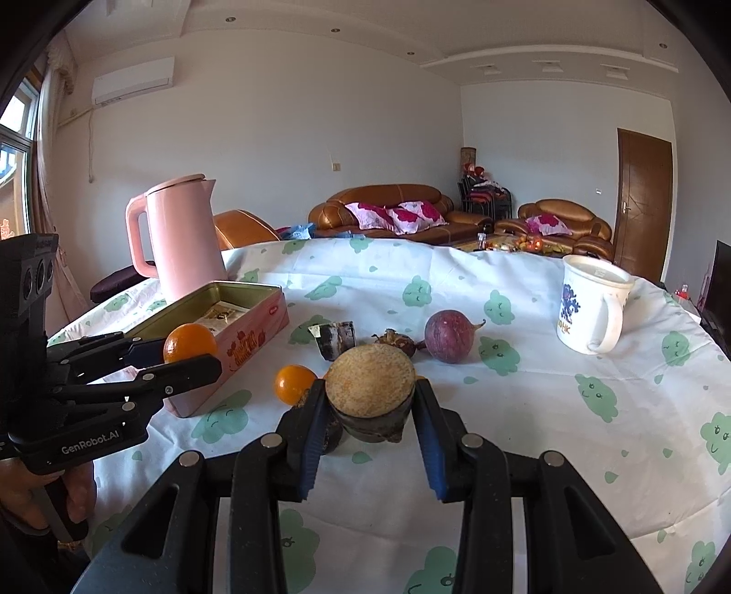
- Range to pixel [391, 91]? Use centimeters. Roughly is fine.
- It's about 279 cm away.
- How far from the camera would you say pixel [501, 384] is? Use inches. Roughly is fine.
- Estimated at 9 in.
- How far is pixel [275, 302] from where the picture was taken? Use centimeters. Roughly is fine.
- Pixel [275, 302] sits about 33 cm away.
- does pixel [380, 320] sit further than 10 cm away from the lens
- yes
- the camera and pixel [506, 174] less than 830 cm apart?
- yes
